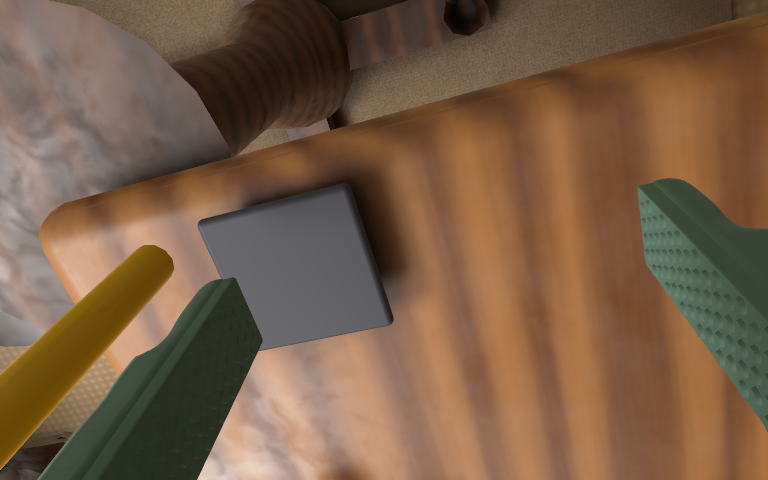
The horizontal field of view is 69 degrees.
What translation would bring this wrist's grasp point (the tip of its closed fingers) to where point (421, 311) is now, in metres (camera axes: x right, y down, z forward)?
(0.011, 0.036, 0.197)

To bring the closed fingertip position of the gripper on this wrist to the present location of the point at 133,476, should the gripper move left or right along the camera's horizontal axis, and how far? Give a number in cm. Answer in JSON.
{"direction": "left", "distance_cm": 5.6}

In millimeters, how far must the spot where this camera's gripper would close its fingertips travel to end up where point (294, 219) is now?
165

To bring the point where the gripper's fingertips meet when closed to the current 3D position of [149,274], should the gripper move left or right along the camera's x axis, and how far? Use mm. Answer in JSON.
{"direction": "left", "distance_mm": 115}

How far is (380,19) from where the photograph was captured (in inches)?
36.88

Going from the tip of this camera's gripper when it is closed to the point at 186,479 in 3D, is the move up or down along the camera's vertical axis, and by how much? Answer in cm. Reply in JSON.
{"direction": "down", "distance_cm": 4.0}

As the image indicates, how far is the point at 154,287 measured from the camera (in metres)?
0.243

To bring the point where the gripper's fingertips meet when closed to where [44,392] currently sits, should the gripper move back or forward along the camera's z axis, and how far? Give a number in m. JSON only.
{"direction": "forward", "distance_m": 0.030}

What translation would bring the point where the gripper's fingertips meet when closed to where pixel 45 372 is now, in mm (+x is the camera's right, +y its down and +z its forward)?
(-121, 35, 33)

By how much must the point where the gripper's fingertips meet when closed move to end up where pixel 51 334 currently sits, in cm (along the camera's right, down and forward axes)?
(-12.8, 2.5, 4.7)

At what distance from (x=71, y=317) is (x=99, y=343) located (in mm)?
14

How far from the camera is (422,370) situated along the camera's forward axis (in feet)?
1.187

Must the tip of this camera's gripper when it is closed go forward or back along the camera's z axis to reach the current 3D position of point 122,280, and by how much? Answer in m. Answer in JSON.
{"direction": "forward", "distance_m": 0.083}

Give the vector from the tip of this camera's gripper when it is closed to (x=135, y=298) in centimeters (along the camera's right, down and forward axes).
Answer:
(-11.5, 1.6, 8.2)

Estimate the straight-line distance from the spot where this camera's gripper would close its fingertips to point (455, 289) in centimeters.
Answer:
19.2

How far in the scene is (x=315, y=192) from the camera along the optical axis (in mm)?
292

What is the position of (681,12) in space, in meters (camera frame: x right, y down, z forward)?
(0.503, -0.384, 0.938)

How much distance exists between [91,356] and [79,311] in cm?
1.9

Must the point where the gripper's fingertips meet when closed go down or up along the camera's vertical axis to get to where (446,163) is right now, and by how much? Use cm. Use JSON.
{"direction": "up", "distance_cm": 5.0}

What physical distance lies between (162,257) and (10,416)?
10.2cm
